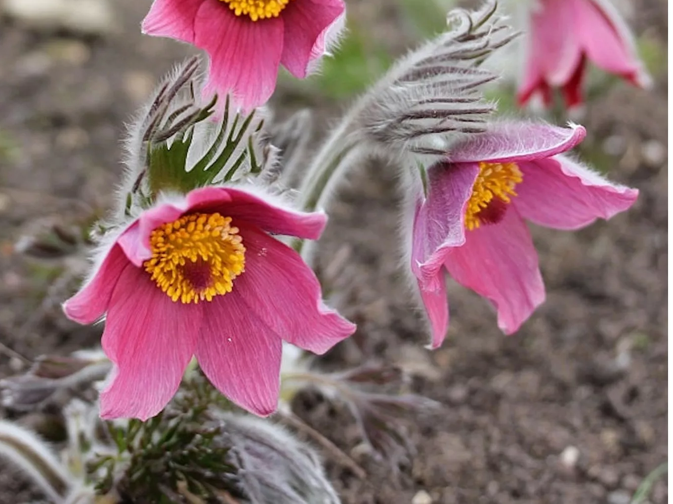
**Do you know how wide the flower petal @ column 146, row 347 is?**
about 0.7 inches

**Could a parallel gripper set to 1 inch close around the pink pasque flower @ column 206, row 300? (yes/no)**
no

**How far would I have to move to get from the flower petal @ column 146, row 347 to the pink pasque flower @ column 206, row 300 in a straight line?**
about 0.7 inches

**Tell me how far into the scene the flower petal @ column 146, row 347 sits, measured from the camera.**
about 12.0 inches

